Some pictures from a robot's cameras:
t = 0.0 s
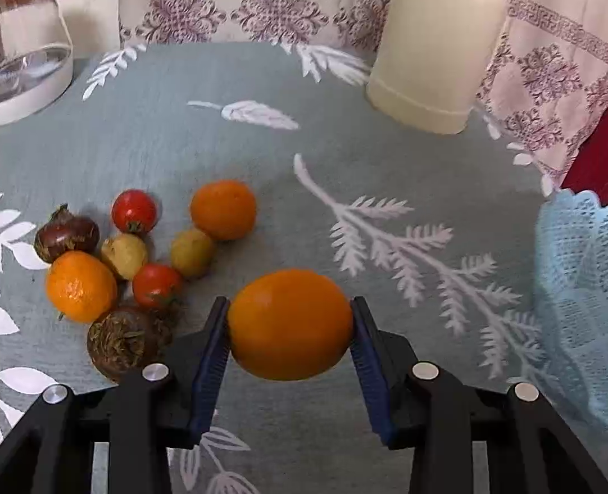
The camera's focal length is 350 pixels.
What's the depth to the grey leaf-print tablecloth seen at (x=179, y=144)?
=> 25.7 centimeters.
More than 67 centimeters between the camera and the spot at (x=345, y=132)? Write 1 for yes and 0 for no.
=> 0
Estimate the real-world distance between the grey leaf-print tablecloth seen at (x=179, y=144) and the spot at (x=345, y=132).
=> 14.8 centimeters.
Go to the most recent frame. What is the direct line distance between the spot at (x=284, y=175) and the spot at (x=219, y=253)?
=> 8.2 centimeters.
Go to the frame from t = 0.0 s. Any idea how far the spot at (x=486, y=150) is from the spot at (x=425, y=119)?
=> 7.9 centimeters.
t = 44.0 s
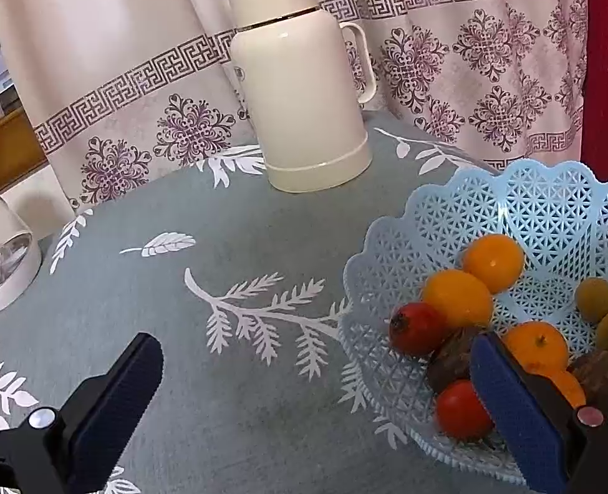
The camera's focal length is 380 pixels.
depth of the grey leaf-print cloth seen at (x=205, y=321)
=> 28.8 centimeters.
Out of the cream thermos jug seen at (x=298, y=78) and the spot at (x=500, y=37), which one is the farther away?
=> The spot at (x=500, y=37).
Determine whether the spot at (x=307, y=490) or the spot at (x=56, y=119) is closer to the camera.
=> The spot at (x=307, y=490).
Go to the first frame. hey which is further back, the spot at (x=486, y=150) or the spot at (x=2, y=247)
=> The spot at (x=486, y=150).
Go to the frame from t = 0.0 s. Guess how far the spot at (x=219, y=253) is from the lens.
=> 20.1 centimeters.
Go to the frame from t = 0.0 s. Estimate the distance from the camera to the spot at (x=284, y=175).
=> 24.9 centimeters.
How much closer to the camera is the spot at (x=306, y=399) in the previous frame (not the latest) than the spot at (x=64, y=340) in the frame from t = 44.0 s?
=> 16.1 centimeters.
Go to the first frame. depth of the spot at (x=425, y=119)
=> 32.7 centimeters.
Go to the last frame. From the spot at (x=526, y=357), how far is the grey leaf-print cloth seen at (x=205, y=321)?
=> 22.5 centimeters.
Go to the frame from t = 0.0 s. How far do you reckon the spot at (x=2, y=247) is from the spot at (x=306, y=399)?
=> 22.1 centimeters.
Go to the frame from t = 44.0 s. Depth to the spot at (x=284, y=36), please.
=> 32.4 centimeters.
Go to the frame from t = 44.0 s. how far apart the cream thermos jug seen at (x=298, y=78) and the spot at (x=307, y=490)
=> 33.9 centimeters.
